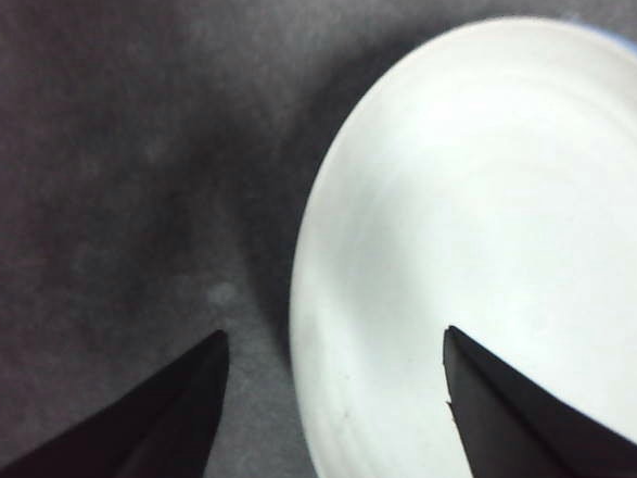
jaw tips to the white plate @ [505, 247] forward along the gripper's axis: 0.073 meters.
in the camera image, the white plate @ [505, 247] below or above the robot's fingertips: Above.
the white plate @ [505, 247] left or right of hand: Right.
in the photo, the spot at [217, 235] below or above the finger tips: Above.
